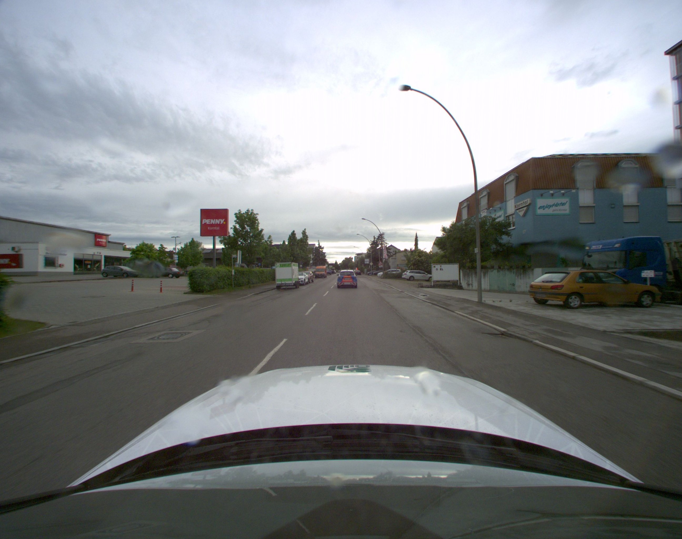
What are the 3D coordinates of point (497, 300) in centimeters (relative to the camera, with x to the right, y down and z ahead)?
(743, 159, 1252)

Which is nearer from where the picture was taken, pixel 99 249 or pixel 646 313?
pixel 646 313

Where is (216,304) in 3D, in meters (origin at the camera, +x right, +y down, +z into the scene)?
(-6.43, 1.78, 12.73)

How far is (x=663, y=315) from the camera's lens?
24.9ft

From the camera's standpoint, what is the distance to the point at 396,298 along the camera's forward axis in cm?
1404

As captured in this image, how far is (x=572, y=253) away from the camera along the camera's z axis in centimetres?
2479

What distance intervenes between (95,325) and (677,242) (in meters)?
26.1

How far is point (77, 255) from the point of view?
37301mm

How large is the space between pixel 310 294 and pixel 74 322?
33.6ft

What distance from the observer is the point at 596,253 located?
13902 millimetres

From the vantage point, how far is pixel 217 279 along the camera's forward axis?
18.4 m

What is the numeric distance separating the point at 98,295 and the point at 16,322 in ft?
23.8

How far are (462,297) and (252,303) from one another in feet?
35.3

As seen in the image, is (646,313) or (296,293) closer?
(646,313)

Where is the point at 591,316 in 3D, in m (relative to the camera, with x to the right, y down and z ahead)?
(7.41, 1.45, 7.69)

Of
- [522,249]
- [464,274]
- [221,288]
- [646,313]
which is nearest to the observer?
[646,313]

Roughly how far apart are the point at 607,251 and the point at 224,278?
23846 millimetres

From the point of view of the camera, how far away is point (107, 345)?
5.74 m

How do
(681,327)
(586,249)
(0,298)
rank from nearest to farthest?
1. (681,327)
2. (0,298)
3. (586,249)

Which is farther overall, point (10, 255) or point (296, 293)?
point (296, 293)

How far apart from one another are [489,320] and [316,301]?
7.60 meters

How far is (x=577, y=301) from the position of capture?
919 centimetres

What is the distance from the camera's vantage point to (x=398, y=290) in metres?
19.9
